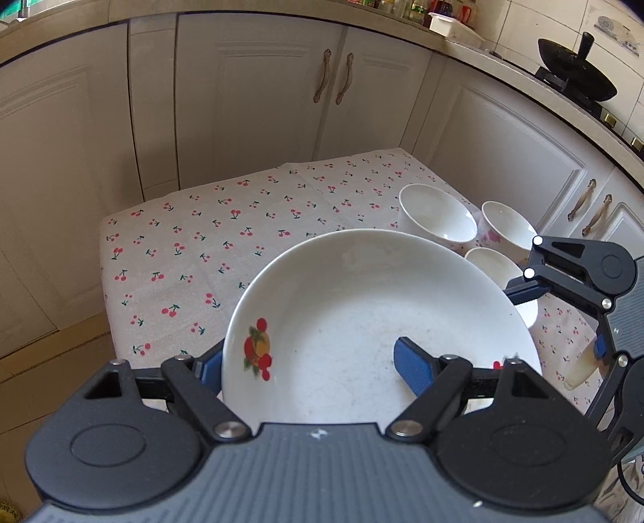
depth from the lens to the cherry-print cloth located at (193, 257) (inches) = 11
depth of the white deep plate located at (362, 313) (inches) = 7
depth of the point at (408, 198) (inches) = 15
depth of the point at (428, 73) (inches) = 30
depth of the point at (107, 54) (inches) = 11
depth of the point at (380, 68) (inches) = 26
